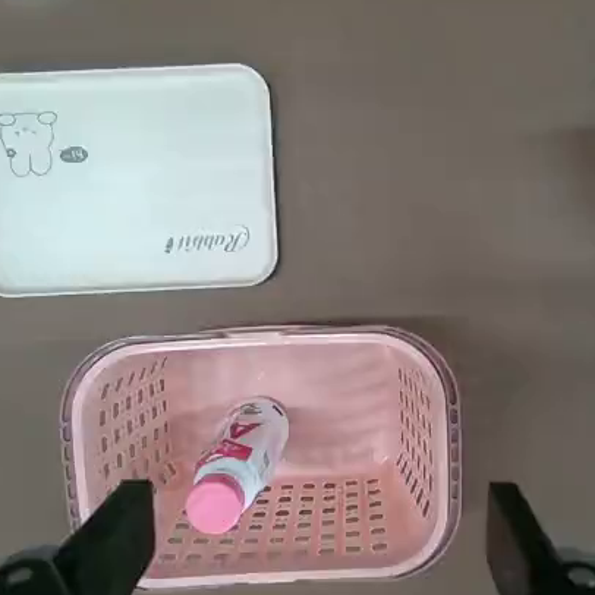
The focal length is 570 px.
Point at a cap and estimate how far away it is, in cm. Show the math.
Position in the image: (216, 499)
Edge pixels: (205, 533), (224, 476)
Span in pixels = sqrt((224 - 205)^2 + (533 - 476)^2) = 60 px
Real span: about 4.1 cm
Distance = focal length * real span / span in pixels = 570 * 4.1 / 60 = 39.0 cm
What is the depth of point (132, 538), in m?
0.129
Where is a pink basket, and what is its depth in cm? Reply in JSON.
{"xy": [359, 503], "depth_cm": 54.2}
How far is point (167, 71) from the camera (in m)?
0.566
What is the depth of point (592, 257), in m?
0.593
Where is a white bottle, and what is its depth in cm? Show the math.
Position in the image: (236, 466)
Edge pixels: (210, 447), (264, 484)
Span in pixels = sqrt((264 - 210)^2 + (484 - 447)^2) = 65 px
Real span: about 5.3 cm
Distance = focal length * real span / span in pixels = 570 * 5.3 / 65 = 46.5 cm
